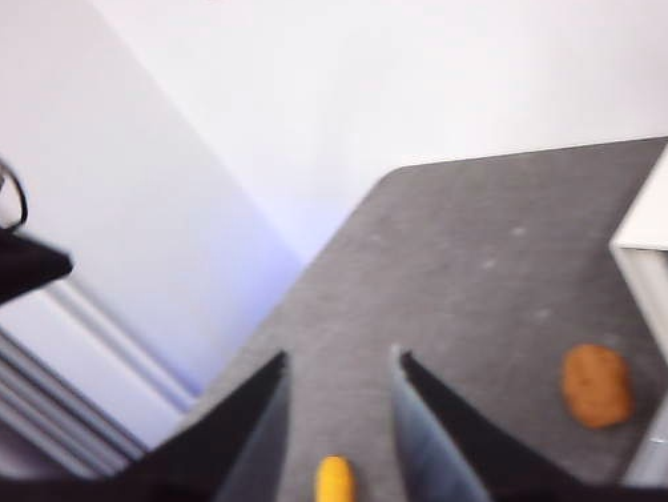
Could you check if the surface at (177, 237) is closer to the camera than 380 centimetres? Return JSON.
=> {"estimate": true}
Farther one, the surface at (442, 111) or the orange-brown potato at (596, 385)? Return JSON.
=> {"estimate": "surface at (442, 111)"}
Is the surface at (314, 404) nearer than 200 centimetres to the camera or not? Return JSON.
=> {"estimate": true}
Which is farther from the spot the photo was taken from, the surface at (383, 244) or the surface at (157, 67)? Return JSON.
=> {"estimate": "surface at (157, 67)"}
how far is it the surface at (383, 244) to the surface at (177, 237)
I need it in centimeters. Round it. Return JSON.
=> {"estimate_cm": 75}
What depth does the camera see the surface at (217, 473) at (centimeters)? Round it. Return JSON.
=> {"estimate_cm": 8}
